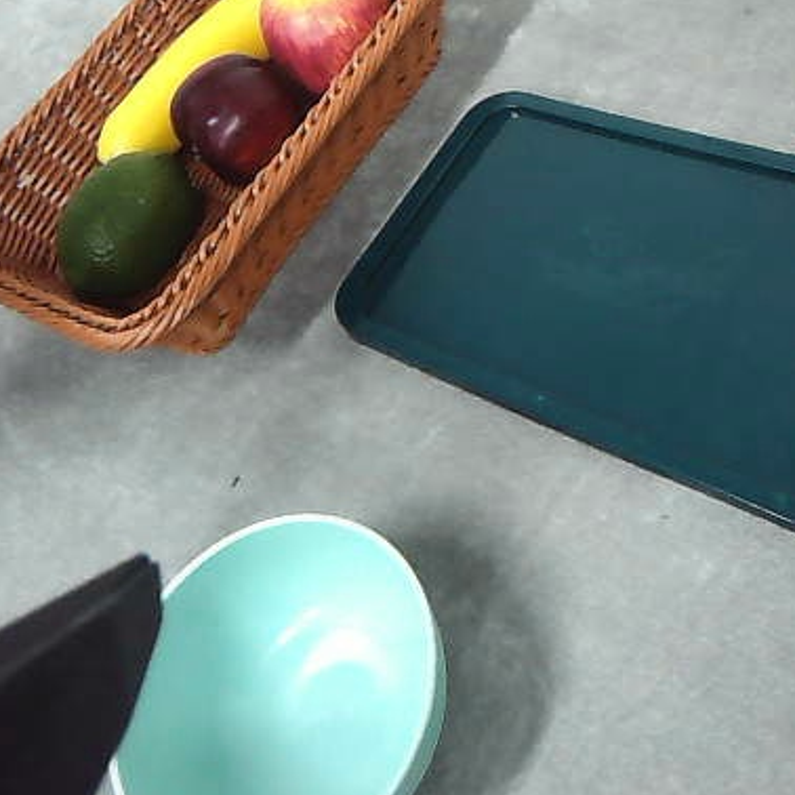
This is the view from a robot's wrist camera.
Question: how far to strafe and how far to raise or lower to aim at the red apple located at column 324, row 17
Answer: 0.092 m left and 0.057 m up, then it's aligned.

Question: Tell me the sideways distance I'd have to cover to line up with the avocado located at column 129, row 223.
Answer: Just about 0.186 m left.

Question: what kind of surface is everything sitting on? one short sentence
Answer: Everything is on a mottled grey surface.

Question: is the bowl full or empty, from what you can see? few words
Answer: looks empty

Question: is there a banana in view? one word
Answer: Yes

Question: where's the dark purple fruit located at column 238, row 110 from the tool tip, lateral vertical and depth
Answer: Travel 0.136 m left, 0.013 m up and 0.393 m forward.

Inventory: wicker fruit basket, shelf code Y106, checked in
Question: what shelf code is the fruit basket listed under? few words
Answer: Y106

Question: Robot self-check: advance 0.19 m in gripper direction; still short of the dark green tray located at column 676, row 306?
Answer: yep

